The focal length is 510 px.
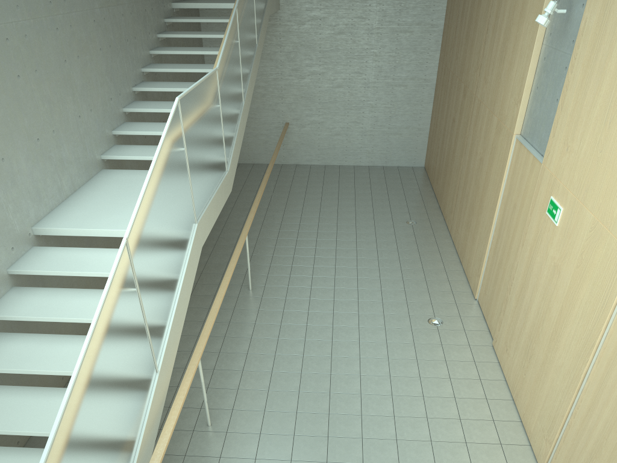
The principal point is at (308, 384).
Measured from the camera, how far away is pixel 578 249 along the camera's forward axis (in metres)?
3.96

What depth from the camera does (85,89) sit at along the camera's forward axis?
5625mm

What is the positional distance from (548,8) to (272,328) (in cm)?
403

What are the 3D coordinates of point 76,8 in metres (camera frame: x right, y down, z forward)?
(-2.44, -3.95, 5.37)

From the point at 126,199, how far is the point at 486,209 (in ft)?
14.1

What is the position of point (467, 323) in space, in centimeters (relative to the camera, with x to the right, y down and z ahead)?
(199, -77, 640)

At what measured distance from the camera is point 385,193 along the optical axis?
397 inches

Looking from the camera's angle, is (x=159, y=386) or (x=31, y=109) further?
(x=31, y=109)

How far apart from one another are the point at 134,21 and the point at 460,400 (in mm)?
6564

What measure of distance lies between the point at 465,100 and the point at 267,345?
5138mm

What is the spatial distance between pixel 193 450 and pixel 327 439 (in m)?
1.25

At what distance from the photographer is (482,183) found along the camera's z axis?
263 inches

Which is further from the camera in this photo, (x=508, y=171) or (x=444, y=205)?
(x=444, y=205)

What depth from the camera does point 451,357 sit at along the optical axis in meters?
5.84

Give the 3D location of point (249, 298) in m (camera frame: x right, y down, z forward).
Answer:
(-0.79, -1.16, 6.88)

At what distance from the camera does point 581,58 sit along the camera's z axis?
159 inches

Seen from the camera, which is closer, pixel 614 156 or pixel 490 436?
pixel 614 156

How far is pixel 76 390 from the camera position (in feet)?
8.51

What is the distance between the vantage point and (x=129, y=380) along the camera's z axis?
326cm

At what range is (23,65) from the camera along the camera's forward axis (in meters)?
4.52

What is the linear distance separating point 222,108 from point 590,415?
470cm

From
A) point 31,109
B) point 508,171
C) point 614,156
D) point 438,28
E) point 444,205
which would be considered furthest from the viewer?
point 438,28

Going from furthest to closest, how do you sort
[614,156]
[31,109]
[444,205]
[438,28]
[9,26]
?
[438,28] > [444,205] > [31,109] > [9,26] > [614,156]
